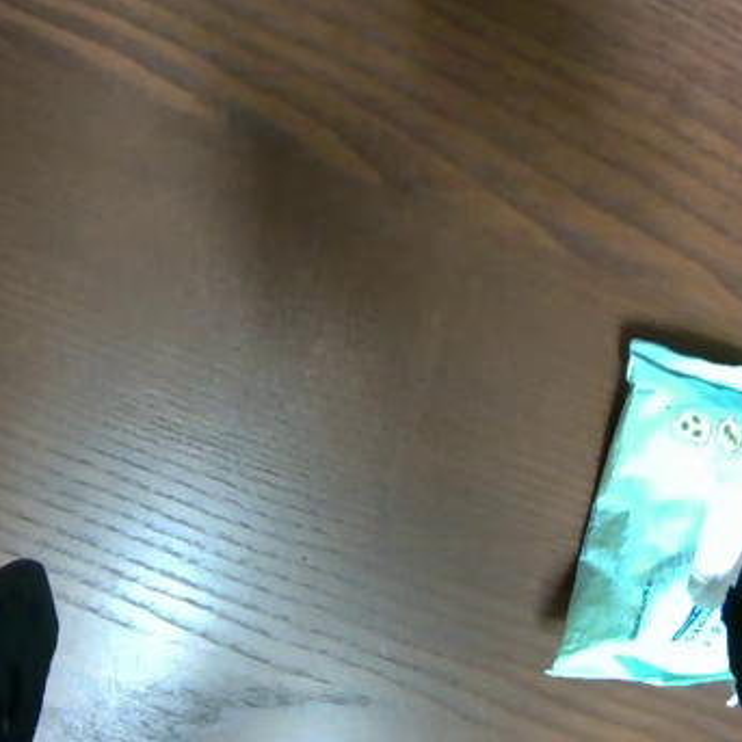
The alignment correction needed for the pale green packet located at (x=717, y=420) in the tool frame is 11.7 cm right and 5.6 cm down.
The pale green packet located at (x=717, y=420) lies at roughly 24.4 cm from the camera.
